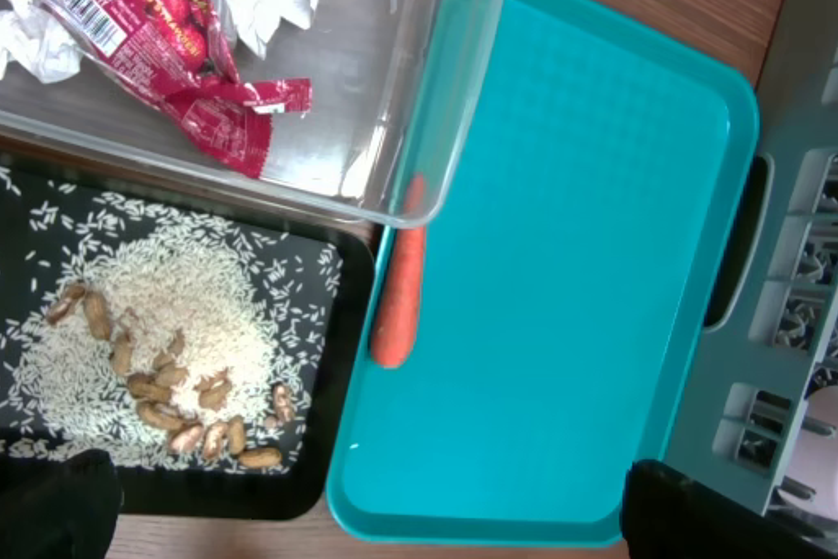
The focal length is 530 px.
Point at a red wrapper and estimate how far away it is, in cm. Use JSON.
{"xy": [154, 38], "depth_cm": 26.8}
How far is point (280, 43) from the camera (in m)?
0.321
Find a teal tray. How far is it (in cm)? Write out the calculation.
Location: (495, 435)
Edge pixels: (457, 541), (661, 36)
Size in the image = √((661 - 457)² + (541 - 36)²) = 545 px
Physical size ≈ 41.6 cm
Distance from the camera = focal length · physical size / size in the image = 530 · 41.6 / 545 = 40.5 cm
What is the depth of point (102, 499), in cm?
9.0
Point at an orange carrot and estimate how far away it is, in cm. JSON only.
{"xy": [401, 291], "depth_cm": 35.2}
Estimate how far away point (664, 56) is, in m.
0.407
